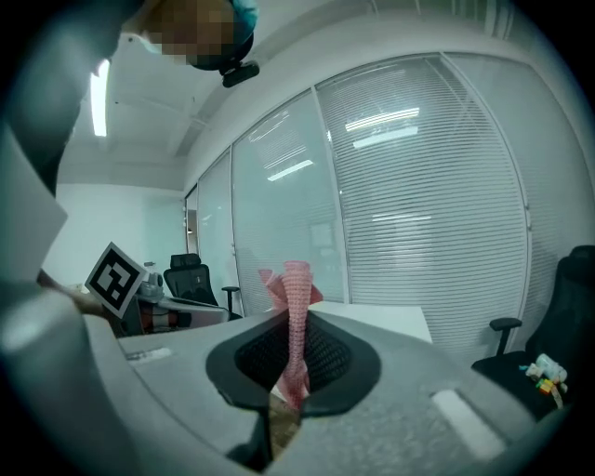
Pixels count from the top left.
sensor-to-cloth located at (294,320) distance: 88 millimetres.
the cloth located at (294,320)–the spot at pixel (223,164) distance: 1982 millimetres.
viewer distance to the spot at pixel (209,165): 1715 millimetres.
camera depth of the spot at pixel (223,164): 1544 millimetres.
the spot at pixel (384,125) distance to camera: 617 millimetres.
